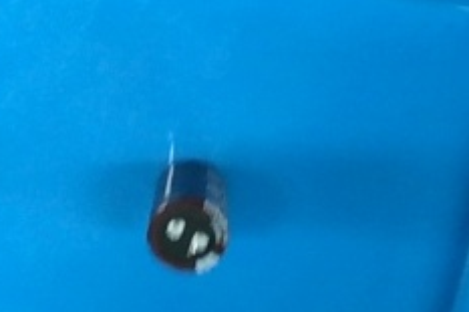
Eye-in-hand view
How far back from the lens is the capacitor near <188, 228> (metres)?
Roughly 0.280 m from the viewpoint.
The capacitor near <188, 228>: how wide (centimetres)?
That'd be about 2.8 cm.
